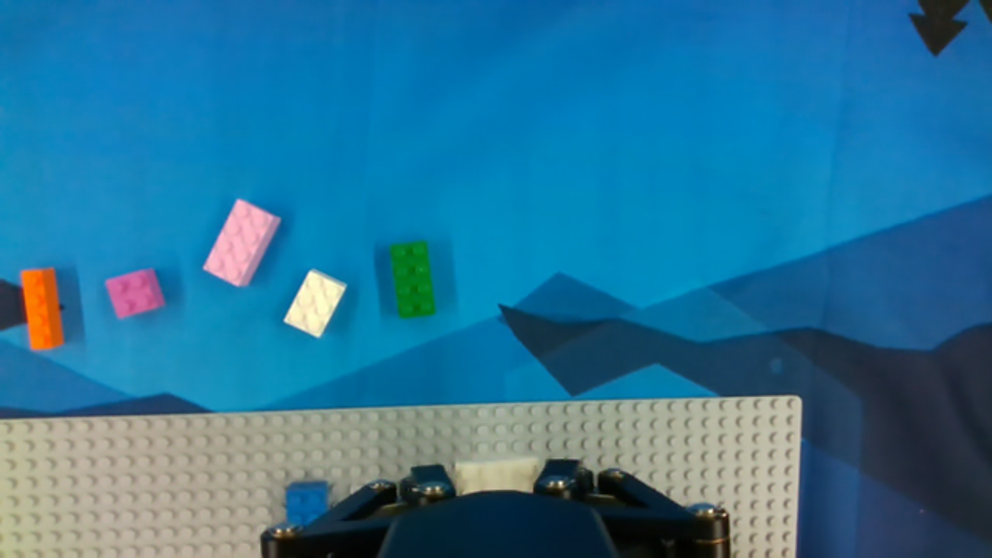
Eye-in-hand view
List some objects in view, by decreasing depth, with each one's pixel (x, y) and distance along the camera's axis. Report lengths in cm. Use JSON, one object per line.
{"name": "blue lego brick", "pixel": [304, 501], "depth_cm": 29.5}
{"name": "green lego brick", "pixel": [411, 267], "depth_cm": 29.5}
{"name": "light pink lego brick", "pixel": [248, 230], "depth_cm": 28.7}
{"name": "light pink lego brick", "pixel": [135, 292], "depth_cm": 28.6}
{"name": "orange lego brick", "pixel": [41, 299], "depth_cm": 28.4}

